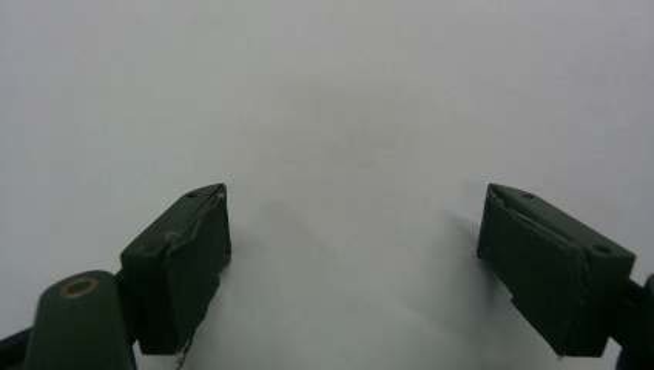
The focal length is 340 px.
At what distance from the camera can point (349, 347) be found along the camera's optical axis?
102 millimetres

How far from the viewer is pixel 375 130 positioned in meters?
0.138

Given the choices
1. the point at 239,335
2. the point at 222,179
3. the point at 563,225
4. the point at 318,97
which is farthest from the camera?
the point at 318,97

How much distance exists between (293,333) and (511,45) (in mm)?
163

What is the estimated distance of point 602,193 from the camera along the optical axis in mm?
125

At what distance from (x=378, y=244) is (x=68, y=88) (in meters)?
0.141

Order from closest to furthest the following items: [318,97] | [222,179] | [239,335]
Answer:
1. [239,335]
2. [222,179]
3. [318,97]

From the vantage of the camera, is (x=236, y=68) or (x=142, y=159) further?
(x=236, y=68)

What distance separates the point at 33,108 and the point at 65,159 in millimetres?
31

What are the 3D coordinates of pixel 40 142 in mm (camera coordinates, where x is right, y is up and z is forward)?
(-107, 16, 125)

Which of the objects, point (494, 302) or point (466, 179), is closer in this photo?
point (494, 302)

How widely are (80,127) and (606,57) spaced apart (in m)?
0.235

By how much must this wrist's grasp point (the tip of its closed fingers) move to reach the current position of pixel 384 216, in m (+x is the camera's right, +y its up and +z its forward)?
(0.012, -0.005, 0.010)

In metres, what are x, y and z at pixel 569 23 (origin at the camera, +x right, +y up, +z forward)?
(0.125, 0.082, 0.170)

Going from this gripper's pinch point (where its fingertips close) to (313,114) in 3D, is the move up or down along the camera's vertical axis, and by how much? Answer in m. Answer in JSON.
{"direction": "up", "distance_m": 0.036}

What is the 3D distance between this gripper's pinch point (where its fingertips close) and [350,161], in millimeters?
24

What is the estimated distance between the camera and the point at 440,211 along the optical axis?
12.4 centimetres

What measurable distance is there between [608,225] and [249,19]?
0.172 meters

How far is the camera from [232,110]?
0.438 feet

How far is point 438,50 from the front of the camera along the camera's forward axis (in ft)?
0.524

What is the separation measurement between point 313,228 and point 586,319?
79 millimetres

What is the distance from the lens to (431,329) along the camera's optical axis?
4.15 inches

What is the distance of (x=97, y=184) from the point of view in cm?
11.9

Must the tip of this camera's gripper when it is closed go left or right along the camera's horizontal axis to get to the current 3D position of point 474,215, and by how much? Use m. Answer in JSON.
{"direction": "right", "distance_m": 0.046}

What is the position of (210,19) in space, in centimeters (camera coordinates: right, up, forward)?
(-5.6, 8.0, 16.1)

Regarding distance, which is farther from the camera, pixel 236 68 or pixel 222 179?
pixel 236 68

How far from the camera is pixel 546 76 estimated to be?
15.4 cm
